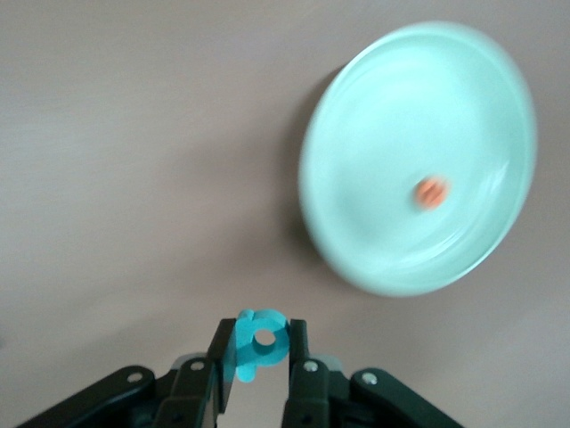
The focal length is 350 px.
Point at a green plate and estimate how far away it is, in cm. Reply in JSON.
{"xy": [432, 102], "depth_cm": 27.3}
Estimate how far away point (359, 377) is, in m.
0.110
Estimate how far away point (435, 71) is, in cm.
26.5
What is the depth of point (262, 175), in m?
0.255
